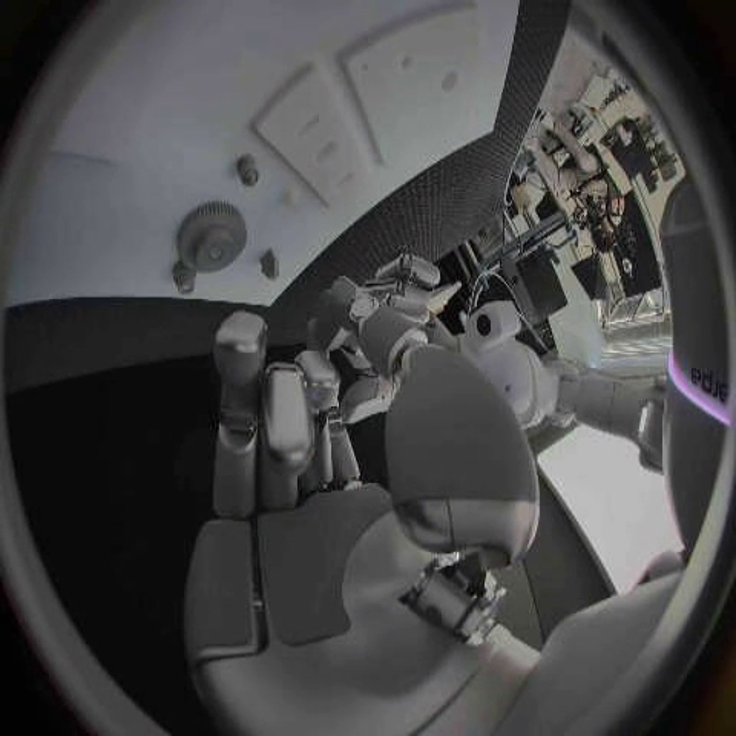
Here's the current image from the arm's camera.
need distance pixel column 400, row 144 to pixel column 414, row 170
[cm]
They're about 5.4cm apart.
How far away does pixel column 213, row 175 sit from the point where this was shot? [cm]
Estimated at 9.9cm.
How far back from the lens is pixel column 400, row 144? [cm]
It's about 15.8cm away.
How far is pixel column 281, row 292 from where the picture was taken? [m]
Close to 0.302m.
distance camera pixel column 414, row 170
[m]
I'd say 0.203m.
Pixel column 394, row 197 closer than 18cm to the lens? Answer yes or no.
No.
